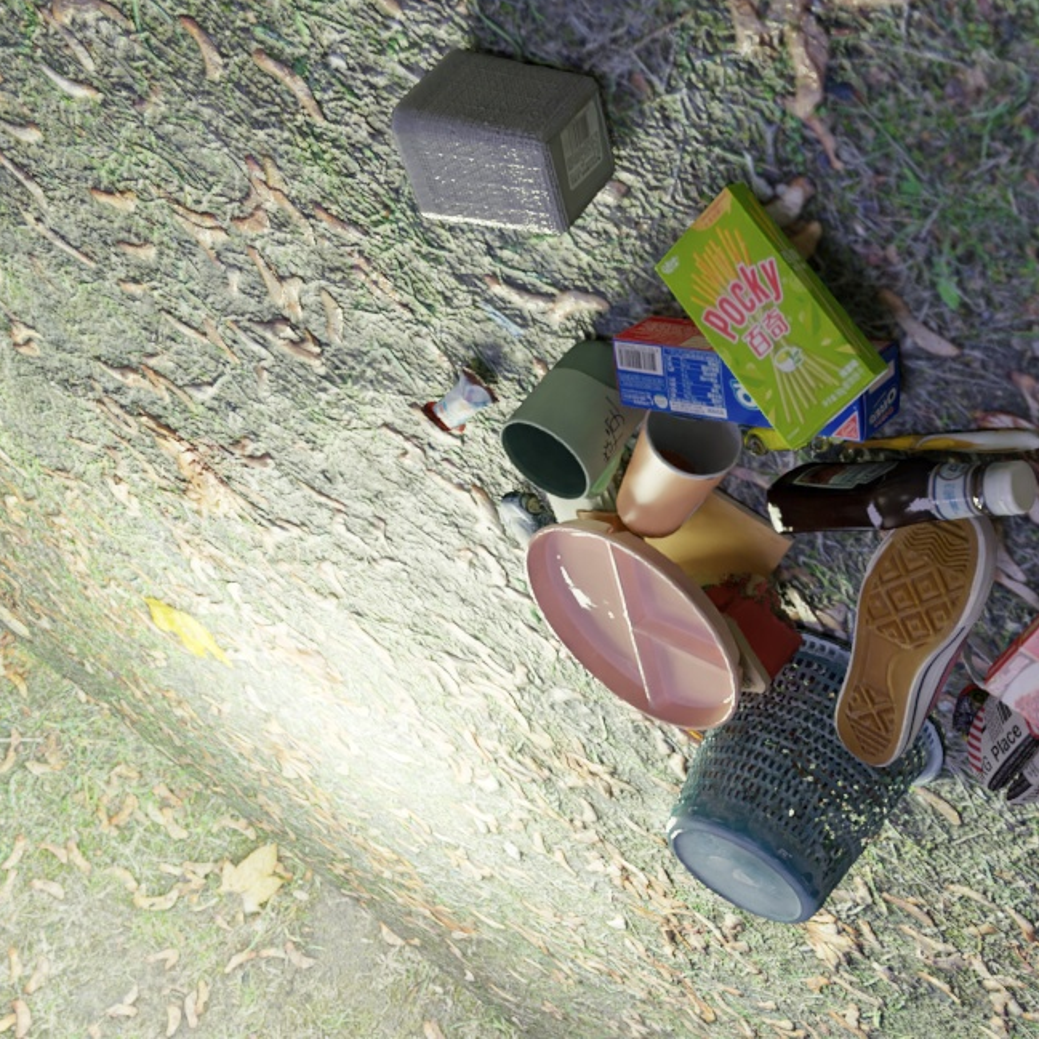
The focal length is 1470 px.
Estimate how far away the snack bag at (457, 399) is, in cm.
129.9
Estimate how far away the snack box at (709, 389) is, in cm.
102.7
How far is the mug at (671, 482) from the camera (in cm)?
115.4
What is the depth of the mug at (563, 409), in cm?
115.0
